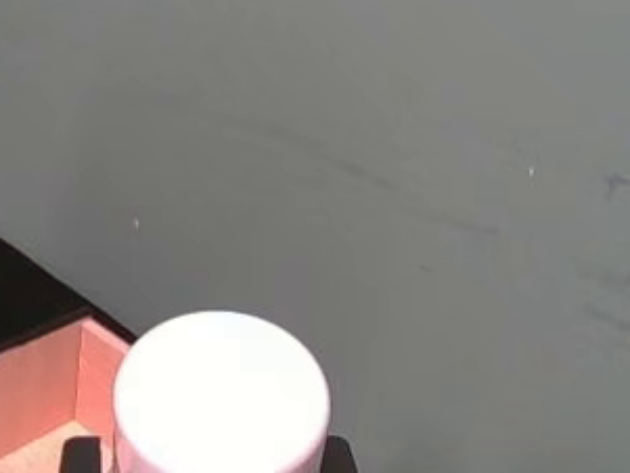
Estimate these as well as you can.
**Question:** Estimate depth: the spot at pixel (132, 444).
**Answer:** 0.120m.

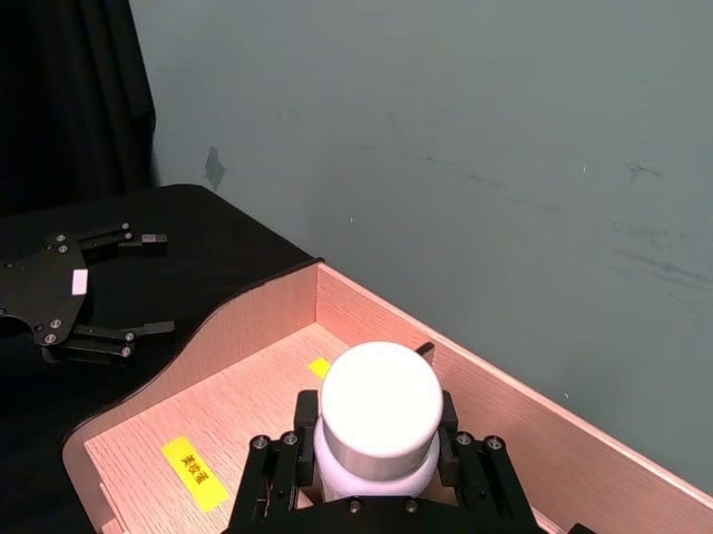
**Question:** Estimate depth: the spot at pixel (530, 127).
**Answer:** 0.340m.

